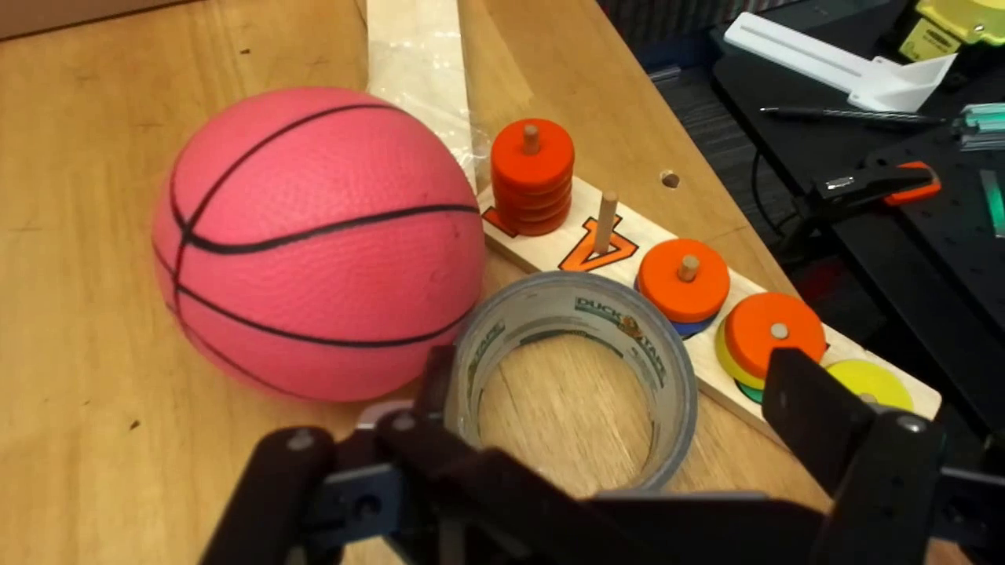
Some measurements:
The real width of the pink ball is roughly 10.7 centimeters.
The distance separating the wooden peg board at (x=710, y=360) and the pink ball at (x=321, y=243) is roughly 16.5 centimeters.
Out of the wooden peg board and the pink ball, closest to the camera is the pink ball.
